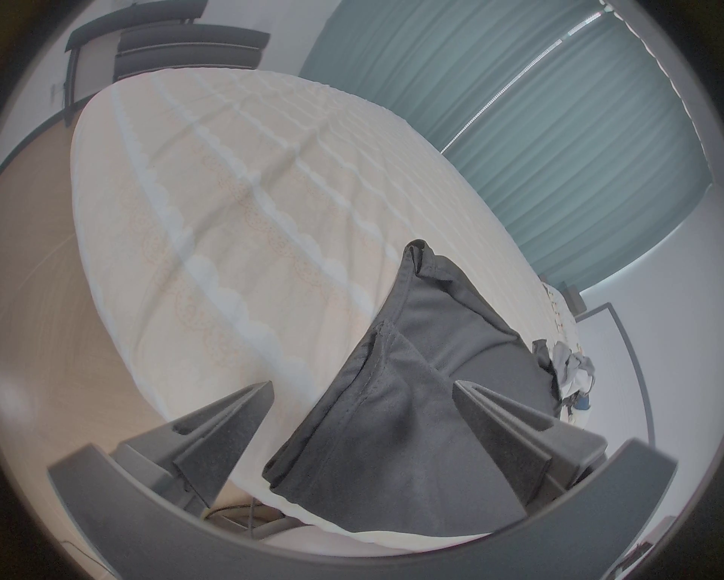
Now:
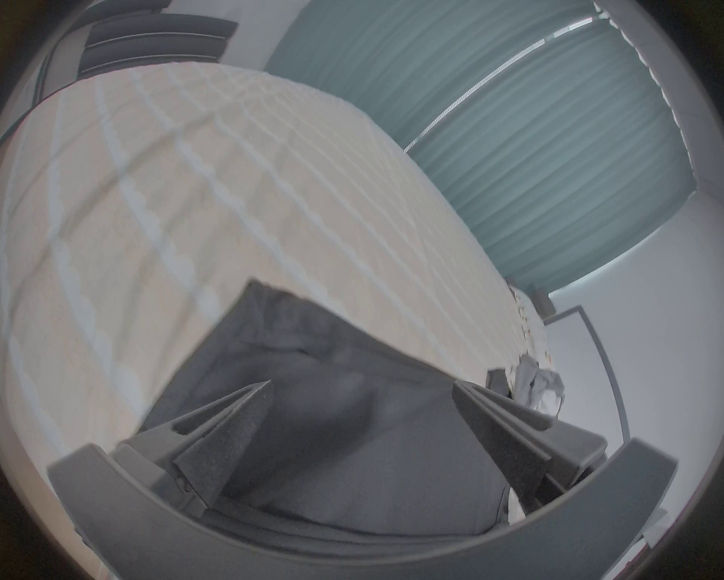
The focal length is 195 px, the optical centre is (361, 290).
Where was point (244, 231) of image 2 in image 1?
[391, 213]
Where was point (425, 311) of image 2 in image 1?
[490, 283]
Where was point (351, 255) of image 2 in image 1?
[445, 238]
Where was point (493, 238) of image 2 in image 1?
[526, 236]
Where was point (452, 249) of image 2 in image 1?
[497, 242]
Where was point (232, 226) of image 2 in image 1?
[384, 209]
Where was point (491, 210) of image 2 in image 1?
[524, 209]
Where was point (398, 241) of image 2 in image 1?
[465, 232]
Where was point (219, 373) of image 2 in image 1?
[412, 292]
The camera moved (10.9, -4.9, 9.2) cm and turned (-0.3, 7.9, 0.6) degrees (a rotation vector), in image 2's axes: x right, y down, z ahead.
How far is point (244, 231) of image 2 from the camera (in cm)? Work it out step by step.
In image 1: (391, 213)
Lens distortion: too large to triangulate
Depth by eye ≈ 15.4 cm
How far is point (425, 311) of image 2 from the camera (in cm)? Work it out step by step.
In image 1: (490, 283)
Lens distortion: too large to triangulate
Depth by eye ≈ 28.2 cm
